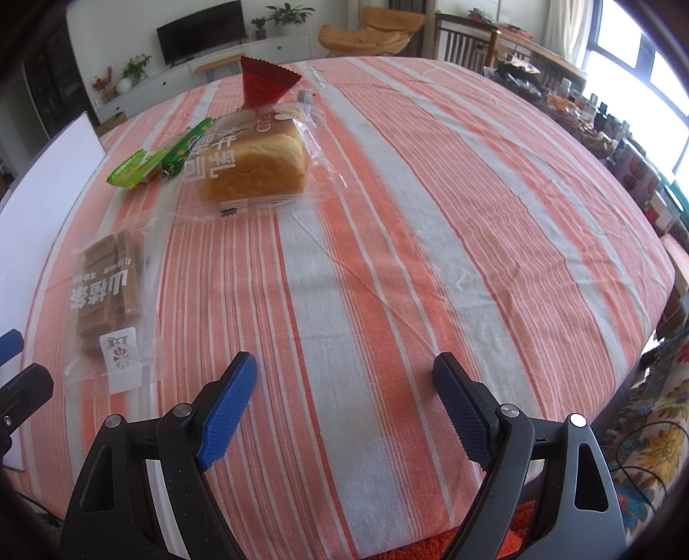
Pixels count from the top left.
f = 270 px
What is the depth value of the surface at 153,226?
Approx. 6.8 inches
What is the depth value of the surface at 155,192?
Approx. 7.7 inches
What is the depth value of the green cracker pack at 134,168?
Approx. 7.3 inches
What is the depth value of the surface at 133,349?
Approx. 4.5 inches
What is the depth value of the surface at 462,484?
Approx. 3.4 inches
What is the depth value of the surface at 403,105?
Approx. 10.6 inches
